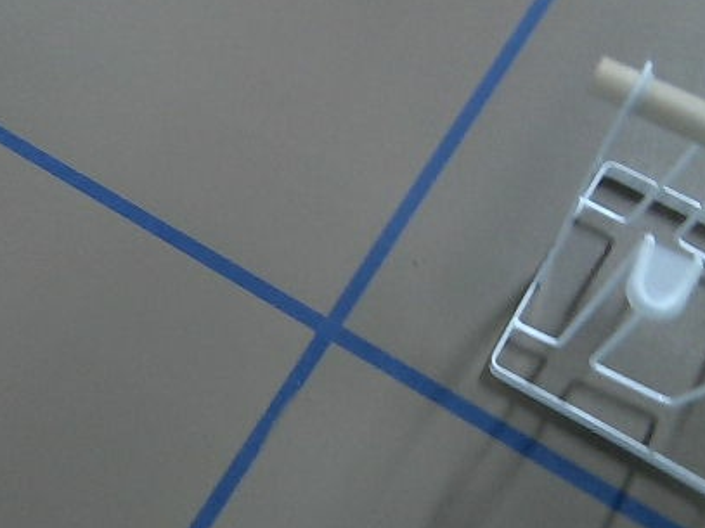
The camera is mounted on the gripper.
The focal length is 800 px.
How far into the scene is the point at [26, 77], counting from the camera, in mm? 509mm.
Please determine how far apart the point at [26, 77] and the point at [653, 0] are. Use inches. 15.5in.
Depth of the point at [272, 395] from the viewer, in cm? 42.5cm.
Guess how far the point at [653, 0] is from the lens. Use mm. 495mm.
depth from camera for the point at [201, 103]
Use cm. 49.2cm.
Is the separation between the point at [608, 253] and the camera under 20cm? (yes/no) No.
